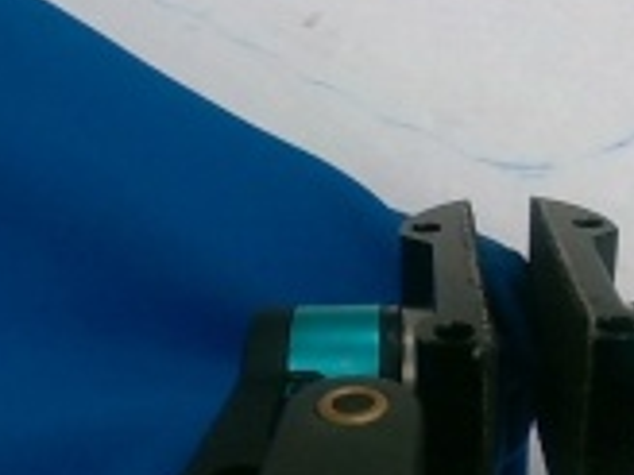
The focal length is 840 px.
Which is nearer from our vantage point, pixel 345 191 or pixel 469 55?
pixel 345 191

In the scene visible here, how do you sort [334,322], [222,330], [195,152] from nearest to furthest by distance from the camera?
[334,322], [222,330], [195,152]

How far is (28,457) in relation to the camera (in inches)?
4.90

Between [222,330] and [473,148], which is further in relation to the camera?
[473,148]

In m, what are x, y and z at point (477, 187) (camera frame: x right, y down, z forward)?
(0.030, -0.009, 0.156)

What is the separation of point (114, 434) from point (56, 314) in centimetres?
2.9

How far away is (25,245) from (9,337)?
1.7 centimetres

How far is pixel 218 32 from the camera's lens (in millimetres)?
185

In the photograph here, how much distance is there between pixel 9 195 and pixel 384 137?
0.069 m

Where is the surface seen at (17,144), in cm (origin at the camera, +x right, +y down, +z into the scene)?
(-5.4, -1.7, 16.2)

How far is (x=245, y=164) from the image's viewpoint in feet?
0.495

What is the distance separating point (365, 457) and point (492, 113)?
11.1 cm

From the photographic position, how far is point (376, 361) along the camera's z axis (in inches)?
3.39

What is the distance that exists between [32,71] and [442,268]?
0.109m

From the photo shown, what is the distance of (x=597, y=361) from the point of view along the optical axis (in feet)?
0.263

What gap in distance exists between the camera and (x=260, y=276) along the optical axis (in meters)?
0.135

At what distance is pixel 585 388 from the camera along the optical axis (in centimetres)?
8.1

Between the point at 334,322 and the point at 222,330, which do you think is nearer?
the point at 334,322

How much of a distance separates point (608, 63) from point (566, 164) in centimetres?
2.7

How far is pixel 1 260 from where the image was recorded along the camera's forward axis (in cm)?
15.2

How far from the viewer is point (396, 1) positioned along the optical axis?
183 mm

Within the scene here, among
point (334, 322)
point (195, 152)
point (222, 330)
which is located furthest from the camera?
point (195, 152)

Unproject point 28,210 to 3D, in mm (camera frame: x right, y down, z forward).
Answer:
(-49, -4, 153)
